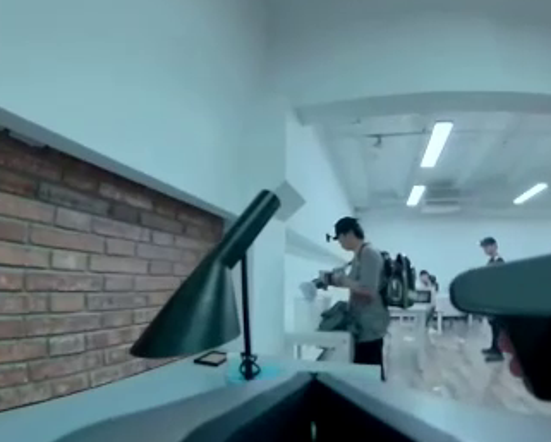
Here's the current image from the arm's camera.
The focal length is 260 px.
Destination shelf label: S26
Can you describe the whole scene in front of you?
A dark lamp with a cone-shaped shade stands on a pale surface, next to a brick wall on the left. Beyond it, a person in a cap wearing a backpack stands at a white table, and other people are further back in the room. Bright rectangular lights are on the white ceiling, and dark parts of the gripper show along the bottom and right edges.

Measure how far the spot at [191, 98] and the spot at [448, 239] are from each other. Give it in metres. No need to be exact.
4.9 m.

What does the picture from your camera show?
It shows a dark desk lamp on a pale surface beside a brick wall, with people in a bright room behind it.

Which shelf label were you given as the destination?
The destination shelf label is S26.

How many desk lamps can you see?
I can see one desk lamp.

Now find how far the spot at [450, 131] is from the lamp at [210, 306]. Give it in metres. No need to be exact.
3.7 m.

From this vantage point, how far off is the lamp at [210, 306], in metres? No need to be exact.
0.3 m.

